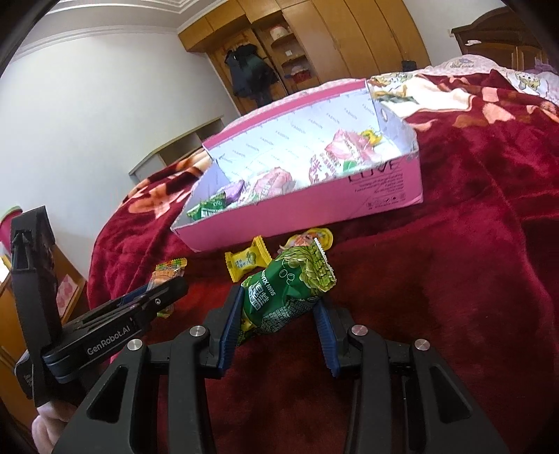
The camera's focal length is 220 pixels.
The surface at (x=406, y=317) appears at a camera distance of 10 centimeters.
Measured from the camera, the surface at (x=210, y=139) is 31 centimeters away.
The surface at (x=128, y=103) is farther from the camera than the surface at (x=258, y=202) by 117 centimeters.
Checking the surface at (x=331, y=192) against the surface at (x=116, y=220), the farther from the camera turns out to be the surface at (x=116, y=220).
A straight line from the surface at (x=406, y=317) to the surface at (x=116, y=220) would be 56 centimeters long.
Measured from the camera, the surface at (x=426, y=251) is 12 centimeters away.
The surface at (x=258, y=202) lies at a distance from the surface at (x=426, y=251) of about 14 centimeters.
